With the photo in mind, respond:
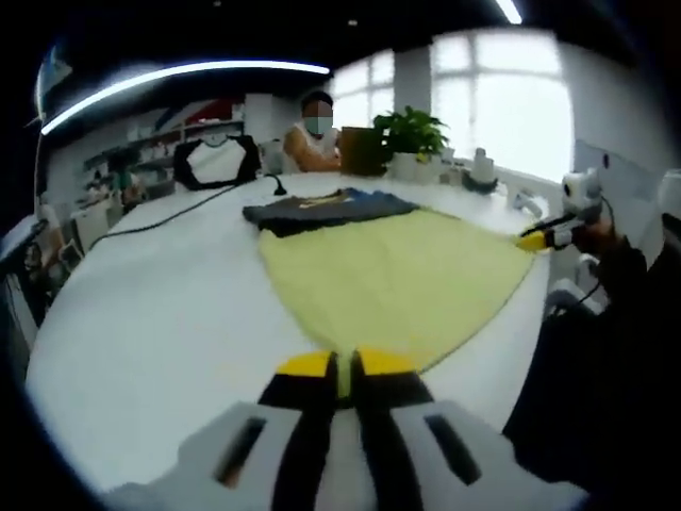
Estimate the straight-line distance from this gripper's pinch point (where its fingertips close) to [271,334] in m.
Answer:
0.05

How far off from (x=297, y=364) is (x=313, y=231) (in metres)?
0.23

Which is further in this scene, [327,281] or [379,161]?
[379,161]

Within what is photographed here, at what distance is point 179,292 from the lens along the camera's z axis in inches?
6.52

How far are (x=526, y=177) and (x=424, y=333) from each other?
2.42 meters

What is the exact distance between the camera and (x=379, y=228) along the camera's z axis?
1.067 feet

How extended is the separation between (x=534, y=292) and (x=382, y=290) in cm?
17.0

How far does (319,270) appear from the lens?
0.697 feet

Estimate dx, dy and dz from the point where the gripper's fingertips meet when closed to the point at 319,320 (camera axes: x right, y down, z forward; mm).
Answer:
(-16, -3, 24)

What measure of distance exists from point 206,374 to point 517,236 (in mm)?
425

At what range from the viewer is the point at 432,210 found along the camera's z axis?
1.356ft

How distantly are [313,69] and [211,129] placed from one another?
98.68 inches

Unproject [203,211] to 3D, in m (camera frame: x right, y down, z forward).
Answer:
(-0.341, -0.097, 0.444)

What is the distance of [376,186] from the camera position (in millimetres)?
724

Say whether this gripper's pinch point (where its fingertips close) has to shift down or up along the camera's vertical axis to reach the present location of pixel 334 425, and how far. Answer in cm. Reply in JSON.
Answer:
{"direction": "down", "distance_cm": 3.1}

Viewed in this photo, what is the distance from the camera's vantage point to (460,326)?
5.53 inches

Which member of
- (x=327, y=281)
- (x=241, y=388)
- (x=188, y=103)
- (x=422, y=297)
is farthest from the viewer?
(x=188, y=103)

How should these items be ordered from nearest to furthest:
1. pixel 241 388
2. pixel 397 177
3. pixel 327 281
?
pixel 241 388
pixel 327 281
pixel 397 177

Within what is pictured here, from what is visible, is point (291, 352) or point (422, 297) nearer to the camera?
point (291, 352)

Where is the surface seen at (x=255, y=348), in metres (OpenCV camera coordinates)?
(-0.057, 0.061, 0.123)

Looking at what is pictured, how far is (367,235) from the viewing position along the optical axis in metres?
0.30

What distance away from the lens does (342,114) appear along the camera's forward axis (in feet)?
11.82

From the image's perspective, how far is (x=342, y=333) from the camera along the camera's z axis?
13.8cm

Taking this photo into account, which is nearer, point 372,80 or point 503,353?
point 503,353

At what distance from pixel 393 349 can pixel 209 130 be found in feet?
17.44

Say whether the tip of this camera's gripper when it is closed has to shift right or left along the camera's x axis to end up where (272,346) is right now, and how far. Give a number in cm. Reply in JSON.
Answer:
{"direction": "left", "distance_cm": 4.4}

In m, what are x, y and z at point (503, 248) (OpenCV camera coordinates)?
(0.232, -0.005, 0.269)
